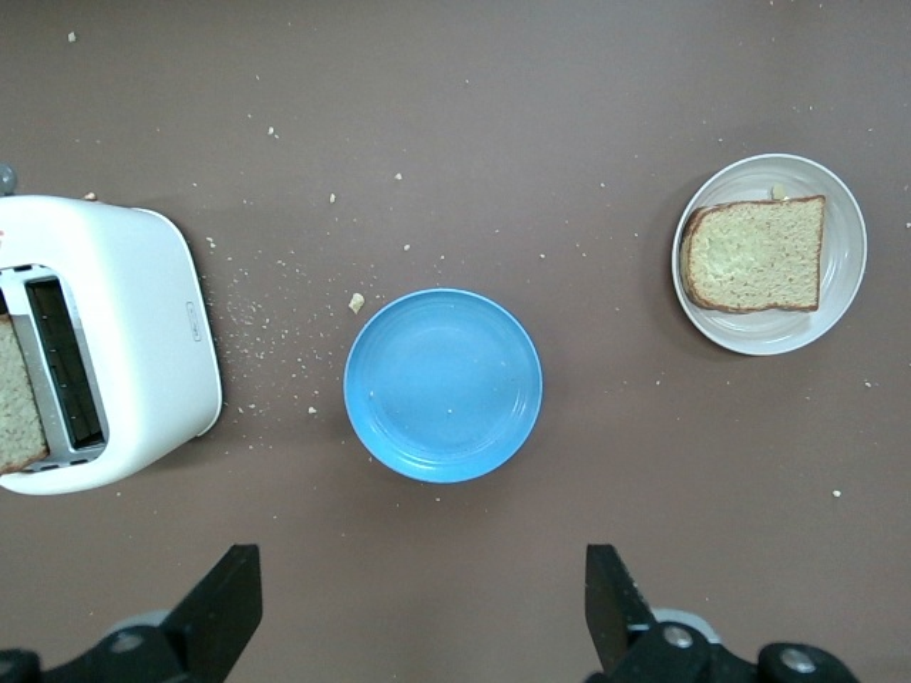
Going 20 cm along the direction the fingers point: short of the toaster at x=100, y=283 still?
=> yes
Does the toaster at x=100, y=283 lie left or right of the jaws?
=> left
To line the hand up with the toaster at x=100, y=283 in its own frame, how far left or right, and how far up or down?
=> left 9.9 in and up 3.5 in
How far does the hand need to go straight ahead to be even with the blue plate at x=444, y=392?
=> about 16.0 in
